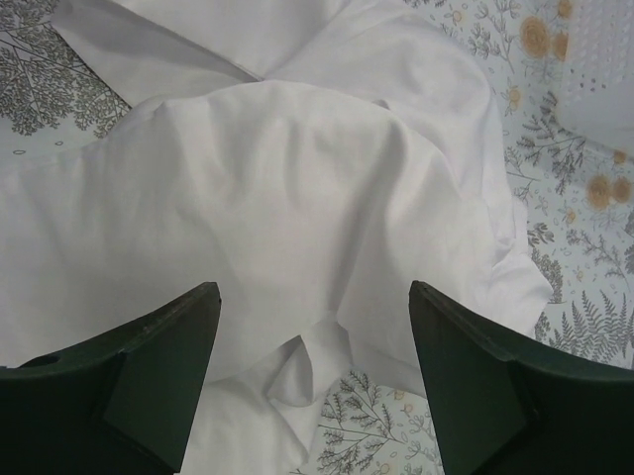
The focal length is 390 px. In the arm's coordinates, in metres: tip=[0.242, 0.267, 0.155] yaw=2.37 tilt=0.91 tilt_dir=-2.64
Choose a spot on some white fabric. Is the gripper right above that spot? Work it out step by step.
White fabric: pixel (304, 197)
Going straight down, the gripper lands at: (267, 272)
Gap right in the image: about 0.019 m
Gap up in the image: about 0.042 m
Image right, in the arm's axes = (cos(yaw), sin(yaw)) = (cos(2.37), sin(2.37)) = (-0.717, 0.697)
Image up, in the arm's axes = (-sin(yaw), cos(yaw)) = (-0.697, -0.717)
Move = gap right * image right + gap up * image up = 0.019 * (-0.717, 0.697) + 0.042 * (-0.697, -0.717) = (-0.043, -0.017) m
New position = tip + move = (0.242, 0.267) + (-0.043, -0.017) = (0.199, 0.250) m
Length of the move = sqrt((-0.043)^2 + (-0.017)^2) = 0.046 m
Lined up (within 0.02 m)? 0.046 >= 0.02, so no
